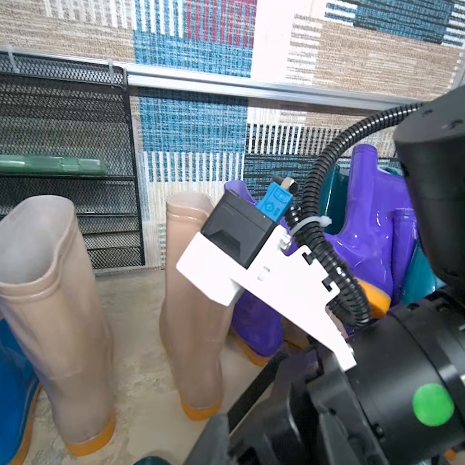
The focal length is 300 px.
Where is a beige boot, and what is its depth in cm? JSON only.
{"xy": [68, 315], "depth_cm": 27.1}
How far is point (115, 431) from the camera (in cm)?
40.7
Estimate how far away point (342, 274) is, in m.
0.15
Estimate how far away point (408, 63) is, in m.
0.72
